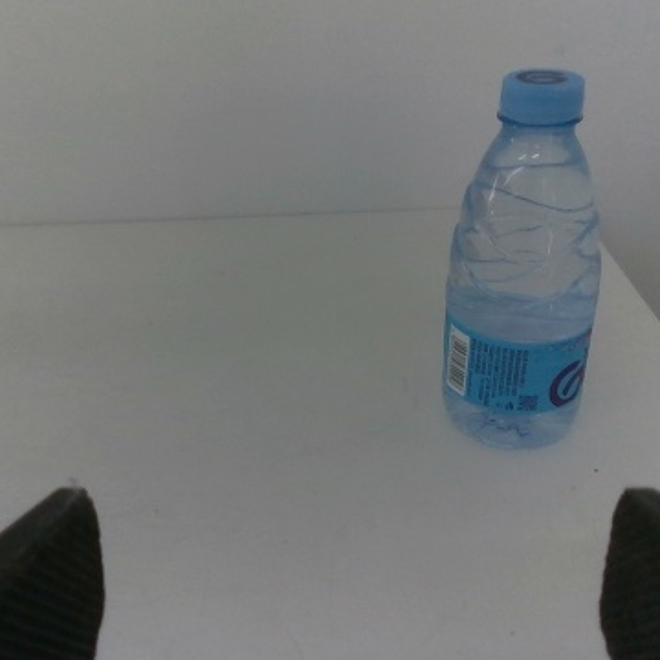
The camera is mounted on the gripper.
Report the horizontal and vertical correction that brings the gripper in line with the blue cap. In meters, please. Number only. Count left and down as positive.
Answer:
(-0.080, -0.046)
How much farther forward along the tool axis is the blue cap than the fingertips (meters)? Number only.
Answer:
0.222
